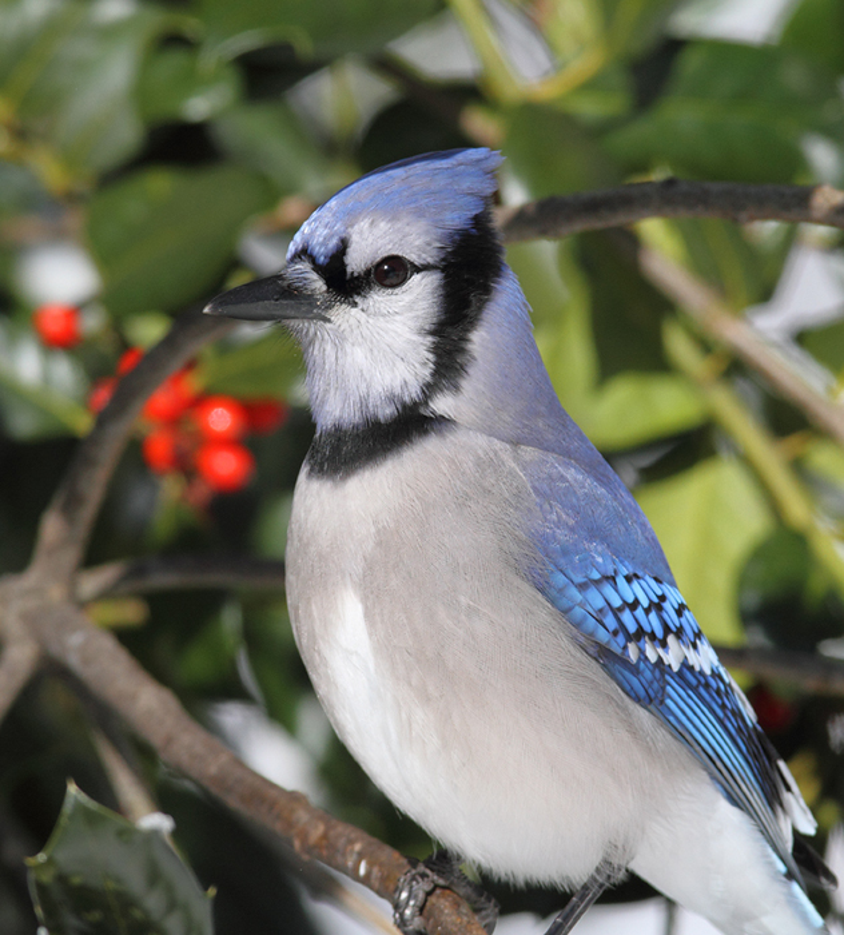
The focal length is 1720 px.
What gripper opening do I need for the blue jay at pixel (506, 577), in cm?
7 centimeters
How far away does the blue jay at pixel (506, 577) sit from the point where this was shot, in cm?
33 centimeters
